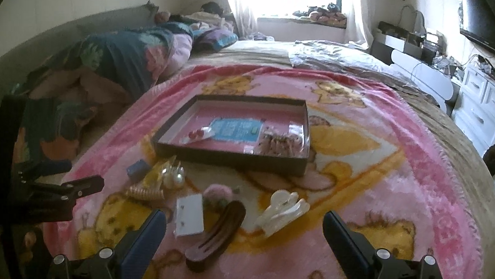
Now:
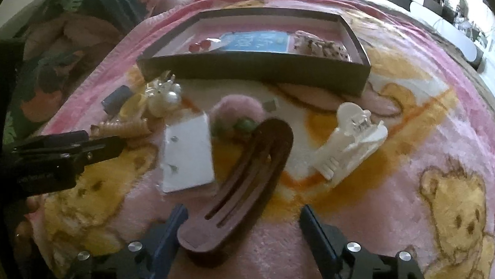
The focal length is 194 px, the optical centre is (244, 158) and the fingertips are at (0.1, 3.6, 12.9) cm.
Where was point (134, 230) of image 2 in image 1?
[159, 254]
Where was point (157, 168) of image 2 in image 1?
[172, 222]
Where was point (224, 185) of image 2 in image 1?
[208, 233]
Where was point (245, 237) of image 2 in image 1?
[217, 259]
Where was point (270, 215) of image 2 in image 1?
[230, 249]
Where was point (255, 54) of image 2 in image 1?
[231, 154]
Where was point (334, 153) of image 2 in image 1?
[267, 219]
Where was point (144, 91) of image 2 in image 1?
[161, 171]
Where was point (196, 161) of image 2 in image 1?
[194, 221]
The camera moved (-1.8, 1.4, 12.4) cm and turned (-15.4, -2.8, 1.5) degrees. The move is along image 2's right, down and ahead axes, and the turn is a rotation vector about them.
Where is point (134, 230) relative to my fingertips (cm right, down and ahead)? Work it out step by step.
Same point in image 1: (159, 254)
Lens distortion: too large to triangulate
Depth by eye ~ 11.7 cm
Right of the camera ~ -7.9 cm
Down from the camera ~ 5.2 cm
From the fingertips = (right, down, depth) - fingertips = (-7.9, 5.2, 11.7) - (0.1, 3.6, 12.9) = (-8.0, 1.6, -1.2) cm
Between the fingers? no
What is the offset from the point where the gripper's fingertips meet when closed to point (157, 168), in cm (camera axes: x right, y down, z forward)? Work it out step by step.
Same point in image 1: (172, 222)
Lens distortion: too large to triangulate
Depth by eye ~ 14.5 cm
Right of the camera ~ -7.0 cm
Down from the camera ~ 0.8 cm
From the fingertips = (right, down, depth) - fingertips = (-7.0, 0.8, 14.5) - (0.1, 3.6, 12.9) = (-7.1, -2.8, 1.6) cm
Between the fingers? no
